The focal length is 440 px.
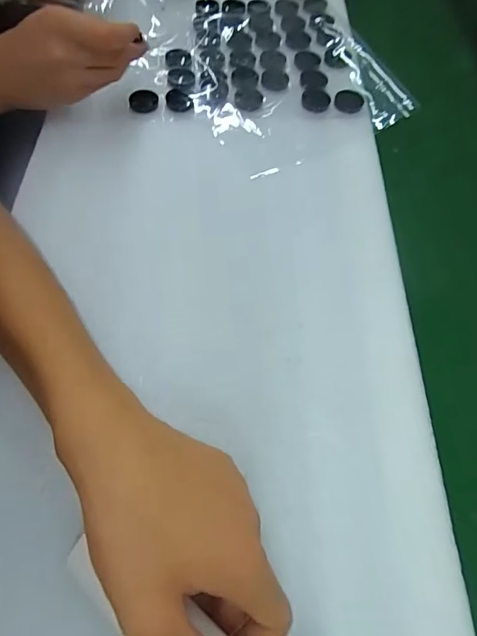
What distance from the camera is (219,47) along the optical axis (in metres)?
0.475

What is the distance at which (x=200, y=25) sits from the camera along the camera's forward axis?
19.28 inches

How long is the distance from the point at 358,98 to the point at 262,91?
0.101 metres

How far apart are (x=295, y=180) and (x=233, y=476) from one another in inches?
10.74

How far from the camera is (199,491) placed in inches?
8.26

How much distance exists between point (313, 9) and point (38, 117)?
0.382 metres

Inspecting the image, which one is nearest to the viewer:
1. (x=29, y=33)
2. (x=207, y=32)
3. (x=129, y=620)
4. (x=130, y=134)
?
(x=129, y=620)

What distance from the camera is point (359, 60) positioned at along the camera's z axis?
0.481 metres

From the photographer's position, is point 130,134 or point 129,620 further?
point 130,134

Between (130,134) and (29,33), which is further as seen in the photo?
(130,134)

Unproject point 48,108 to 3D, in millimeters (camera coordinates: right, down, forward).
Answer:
(-182, -202, 381)

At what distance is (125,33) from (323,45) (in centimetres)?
26.2

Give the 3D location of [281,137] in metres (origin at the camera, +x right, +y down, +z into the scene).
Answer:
(0.041, -0.182, 0.425)

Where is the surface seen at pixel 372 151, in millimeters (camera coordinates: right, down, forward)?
(127, -164, 424)

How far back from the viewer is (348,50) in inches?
18.99

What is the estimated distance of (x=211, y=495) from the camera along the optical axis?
0.214 metres

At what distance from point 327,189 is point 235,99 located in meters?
0.149

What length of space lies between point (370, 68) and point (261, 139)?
0.167m

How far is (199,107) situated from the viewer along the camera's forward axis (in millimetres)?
427

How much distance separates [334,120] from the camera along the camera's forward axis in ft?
1.455

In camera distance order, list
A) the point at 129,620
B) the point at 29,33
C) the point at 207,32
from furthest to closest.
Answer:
the point at 207,32
the point at 29,33
the point at 129,620

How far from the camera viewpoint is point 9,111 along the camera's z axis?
38.6 cm

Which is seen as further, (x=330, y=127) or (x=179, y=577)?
(x=330, y=127)
